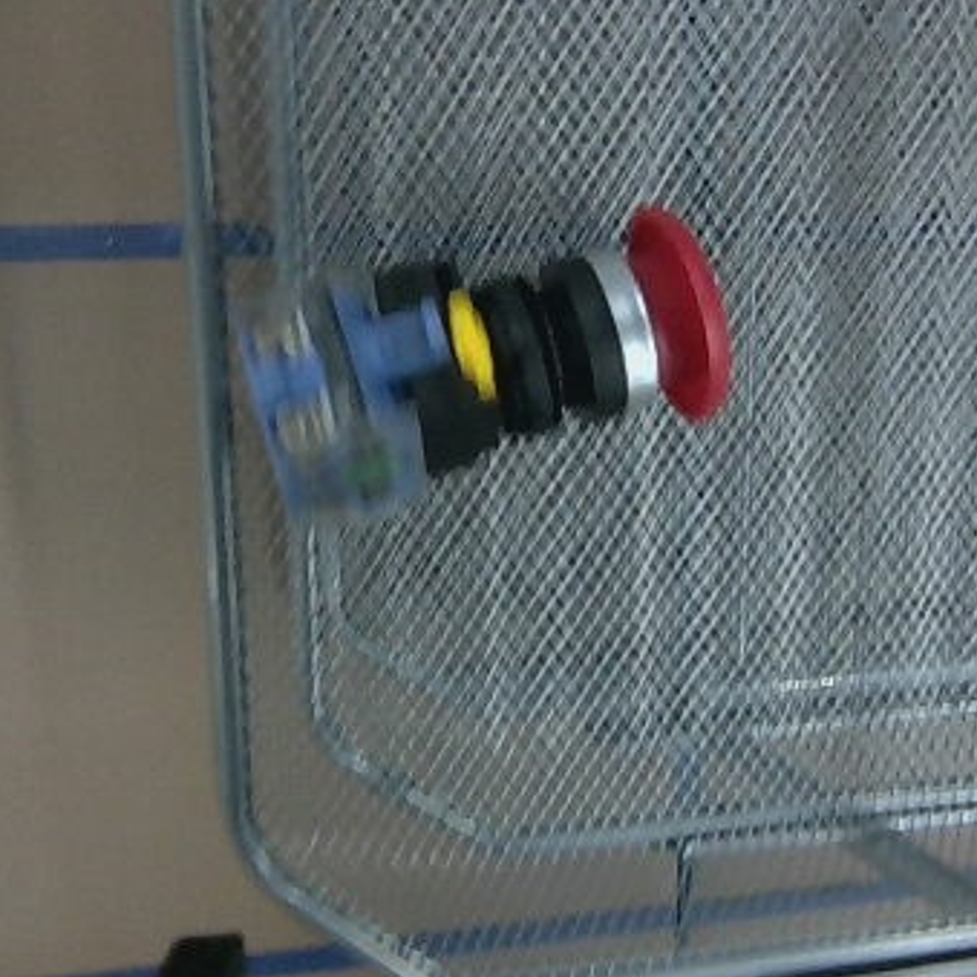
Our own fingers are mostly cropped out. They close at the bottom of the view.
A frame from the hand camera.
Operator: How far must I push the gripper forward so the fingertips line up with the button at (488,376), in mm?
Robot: 186 mm.
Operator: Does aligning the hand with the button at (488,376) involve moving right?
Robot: No.
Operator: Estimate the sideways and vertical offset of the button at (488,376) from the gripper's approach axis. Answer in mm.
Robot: Left 27 mm and up 62 mm.
